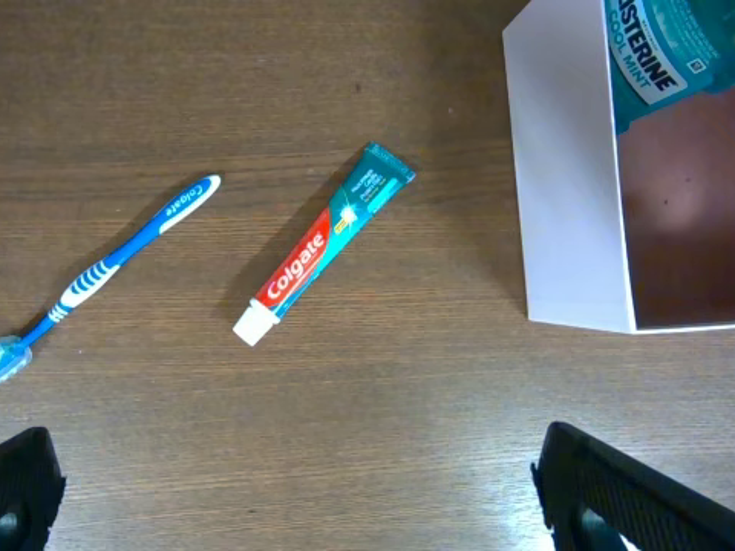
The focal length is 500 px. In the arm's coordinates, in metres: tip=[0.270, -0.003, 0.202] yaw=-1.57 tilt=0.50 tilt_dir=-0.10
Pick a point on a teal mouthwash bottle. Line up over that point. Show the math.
Teal mouthwash bottle: at (691, 46)
Where the gripper would land: (281, 346)
Gap right in the picture ≈ 0.172 m
Gap up in the picture ≈ 0.138 m
Picture right, in the arm's axes = (cos(yaw), sin(yaw)) = (cos(-1.57), sin(-1.57)) = (0.001, -1.000)
Picture up, in the arm's axes = (-sin(yaw), cos(yaw)) = (1.000, 0.001)
Move = gap right * picture right + gap up * picture up = 0.172 * (0.001, -1.000) + 0.138 * (1.000, 0.001) = (0.138, -0.172) m
New position = tip + move = (0.270, -0.003) + (0.138, -0.172) = (0.408, -0.175) m
Distance to move = sqrt(0.138^2 + (-0.172)^2) = 0.221 m
Lined up already (within 0.02 m)? 0.221 >= 0.02, so no
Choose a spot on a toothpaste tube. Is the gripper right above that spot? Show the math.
Toothpaste tube: at (382, 175)
Where the gripper would land: (281, 346)
Gap right in the picture ≈ 0.060 m
Gap up in the picture ≈ 0.105 m
Picture right, in the arm's axes = (cos(yaw), sin(yaw)) = (cos(-1.57), sin(-1.57)) = (0.001, -1.000)
Picture up, in the arm's axes = (-sin(yaw), cos(yaw)) = (1.000, 0.001)
Move = gap right * picture right + gap up * picture up = 0.060 * (0.001, -1.000) + 0.105 * (1.000, 0.001) = (0.105, -0.060) m
New position = tip + move = (0.270, -0.003) + (0.105, -0.060) = (0.375, -0.063) m
Distance to move = sqrt(0.105^2 + (-0.060)^2) = 0.121 m
Lined up (within 0.02 m)? 0.121 >= 0.02, so no
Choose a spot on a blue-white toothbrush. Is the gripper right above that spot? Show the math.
Blue-white toothbrush: at (3, 357)
Where the gripper would land: (281, 346)
Gap right in the picture ≈ -0.159 m
Gap up in the picture ≈ -0.006 m
Picture right, in the arm's axes = (cos(yaw), sin(yaw)) = (cos(-1.57), sin(-1.57)) = (0.001, -1.000)
Picture up, in the arm's axes = (-sin(yaw), cos(yaw)) = (1.000, 0.001)
Move = gap right * picture right + gap up * picture up = -0.159 * (0.001, -1.000) + (-0.006) * (1.000, 0.001) = (-0.006, 0.159) m
New position = tip + move = (0.270, -0.003) + (-0.006, 0.159) = (0.264, 0.156) m
Distance to move = sqrt((-0.006)^2 + 0.159^2) = 0.159 m
Lined up (within 0.02 m)? 0.159 >= 0.02, so no
